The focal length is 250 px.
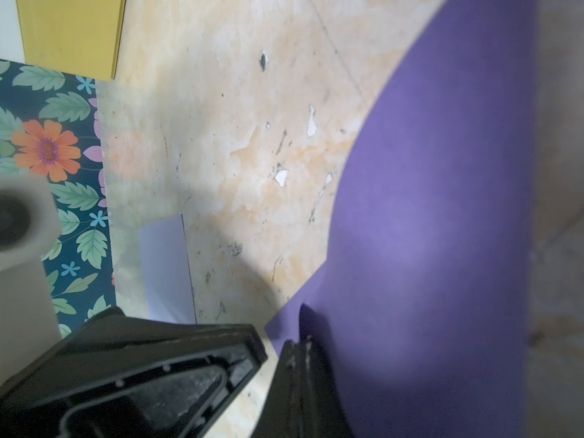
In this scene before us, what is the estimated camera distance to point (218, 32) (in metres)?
0.13

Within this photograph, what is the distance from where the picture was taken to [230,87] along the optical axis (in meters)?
0.12

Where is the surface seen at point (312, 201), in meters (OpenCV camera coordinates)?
(0.008, -0.006, 0.091)

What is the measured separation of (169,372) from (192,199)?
0.340 feet

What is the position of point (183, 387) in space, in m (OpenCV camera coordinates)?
(-0.041, 0.059, 0.094)

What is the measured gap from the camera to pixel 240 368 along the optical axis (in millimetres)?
96

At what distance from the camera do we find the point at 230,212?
0.437ft

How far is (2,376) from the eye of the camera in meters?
0.10

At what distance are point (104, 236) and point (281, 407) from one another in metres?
0.62

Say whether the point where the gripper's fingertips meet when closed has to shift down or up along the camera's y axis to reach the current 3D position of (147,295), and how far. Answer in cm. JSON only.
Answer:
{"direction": "down", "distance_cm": 3.2}

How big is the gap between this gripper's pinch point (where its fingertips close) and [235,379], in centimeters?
2.5

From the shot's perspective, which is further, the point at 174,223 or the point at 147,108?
the point at 147,108

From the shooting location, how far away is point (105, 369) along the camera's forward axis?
0.09 meters

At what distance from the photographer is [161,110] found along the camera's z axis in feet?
0.64

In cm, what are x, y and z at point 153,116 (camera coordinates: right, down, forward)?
(-12.0, -8.4, 21.1)

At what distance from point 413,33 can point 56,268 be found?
2.175ft

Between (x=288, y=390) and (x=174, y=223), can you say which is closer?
(x=288, y=390)

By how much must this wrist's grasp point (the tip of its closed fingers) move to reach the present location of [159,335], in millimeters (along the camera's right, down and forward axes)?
(-53, -6, 0)

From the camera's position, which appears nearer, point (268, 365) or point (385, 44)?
point (385, 44)

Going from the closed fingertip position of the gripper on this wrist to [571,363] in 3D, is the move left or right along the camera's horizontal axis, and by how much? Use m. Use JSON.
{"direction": "right", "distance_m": 0.053}

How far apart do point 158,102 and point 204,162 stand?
9.3 centimetres

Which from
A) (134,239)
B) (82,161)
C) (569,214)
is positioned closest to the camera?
(569,214)

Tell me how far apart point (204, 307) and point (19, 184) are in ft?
0.37

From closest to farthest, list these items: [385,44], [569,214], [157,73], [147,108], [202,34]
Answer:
[569,214] < [385,44] < [202,34] < [157,73] < [147,108]

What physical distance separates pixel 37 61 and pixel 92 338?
1.034ft

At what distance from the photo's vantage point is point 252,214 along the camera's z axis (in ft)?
0.39

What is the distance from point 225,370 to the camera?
0.09m
